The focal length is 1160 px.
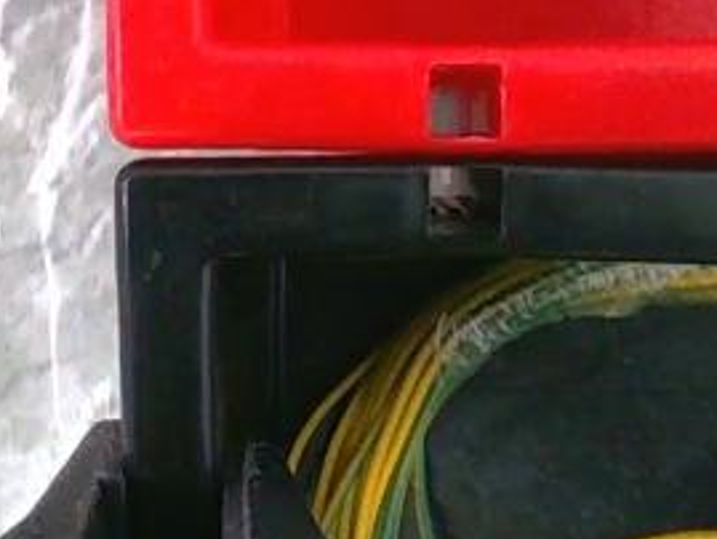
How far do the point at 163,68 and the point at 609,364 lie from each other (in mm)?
109

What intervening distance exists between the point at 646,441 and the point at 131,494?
10.6cm

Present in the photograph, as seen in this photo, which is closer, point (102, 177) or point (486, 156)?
point (486, 156)

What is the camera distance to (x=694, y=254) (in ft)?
0.394

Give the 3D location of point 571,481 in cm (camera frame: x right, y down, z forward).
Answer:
(3.6, 3.6, 20.1)

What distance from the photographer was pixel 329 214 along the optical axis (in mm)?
120

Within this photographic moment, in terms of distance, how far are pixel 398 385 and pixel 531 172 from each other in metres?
0.068

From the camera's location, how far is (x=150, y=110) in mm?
117

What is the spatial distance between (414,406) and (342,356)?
1.5cm

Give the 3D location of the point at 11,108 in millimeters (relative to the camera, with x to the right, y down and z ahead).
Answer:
(-63, -29, 206)

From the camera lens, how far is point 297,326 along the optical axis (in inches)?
7.23

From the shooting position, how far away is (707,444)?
20.0cm

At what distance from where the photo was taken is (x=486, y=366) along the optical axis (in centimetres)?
20.0

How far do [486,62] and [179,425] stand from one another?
0.049m

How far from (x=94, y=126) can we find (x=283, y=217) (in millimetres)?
96

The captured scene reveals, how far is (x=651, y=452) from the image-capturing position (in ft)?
0.659

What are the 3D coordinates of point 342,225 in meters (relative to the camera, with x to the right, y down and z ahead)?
(-0.002, -0.004, 0.120)

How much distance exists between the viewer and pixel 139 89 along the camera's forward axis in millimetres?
117

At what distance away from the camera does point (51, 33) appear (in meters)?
0.203
